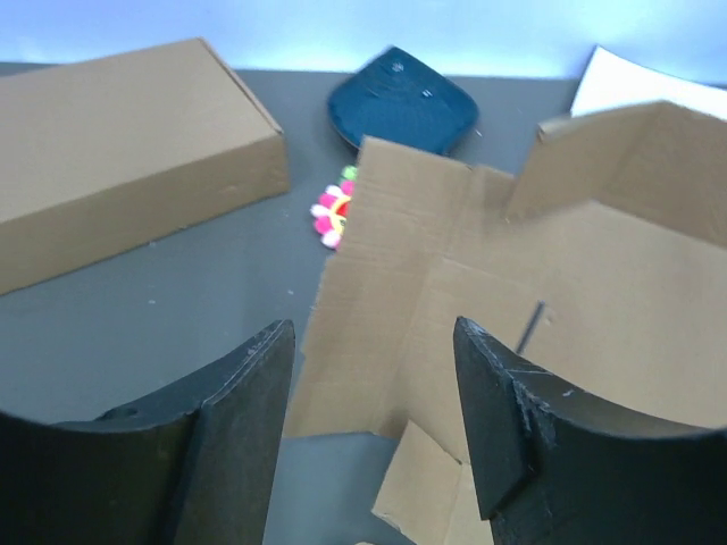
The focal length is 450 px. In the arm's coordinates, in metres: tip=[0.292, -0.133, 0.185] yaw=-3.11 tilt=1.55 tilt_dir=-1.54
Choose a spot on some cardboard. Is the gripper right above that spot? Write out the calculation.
Cardboard: pixel (130, 148)
Spot straight below the gripper: (345, 468)
Offset right in the picture ≈ -0.184 m
Offset up in the picture ≈ 0.213 m
Picture right, in the arm's axes = (cos(yaw), sin(yaw)) = (cos(-3.11), sin(-3.11)) = (-1.000, -0.032)
Picture up, in the arm's axes = (-sin(yaw), cos(yaw)) = (0.032, -1.000)
Move = offset right × picture right + offset up × picture up = -0.184 × (-1.000, -0.032) + 0.213 × (0.032, -1.000) = (0.191, -0.207) m
Target = tip + move = (0.292, -0.133) + (0.191, -0.207) = (0.483, -0.340) m
Length of the move = √(0.191² + (-0.207)²) = 0.282 m
Lined up (within 0.02 m)? 0.282 ≥ 0.02, so no
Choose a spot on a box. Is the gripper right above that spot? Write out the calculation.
Box: pixel (604, 241)
Spot straight below the gripper: (345, 468)
Offset right in the picture ≈ 0.122 m
Offset up in the picture ≈ 0.078 m
Picture right, in the arm's axes = (cos(yaw), sin(yaw)) = (cos(-3.11), sin(-3.11)) = (-1.000, -0.032)
Picture up, in the arm's axes = (-sin(yaw), cos(yaw)) = (0.032, -1.000)
Move = offset right × picture right + offset up × picture up = 0.122 × (-1.000, -0.032) + 0.078 × (0.032, -1.000) = (-0.120, -0.082) m
Target = tip + move = (0.292, -0.133) + (-0.120, -0.082) = (0.172, -0.215) m
Length of the move = √((-0.120)² + (-0.082)²) = 0.145 m
Lined up (within 0.02 m)? 0.145 ≥ 0.02, so no
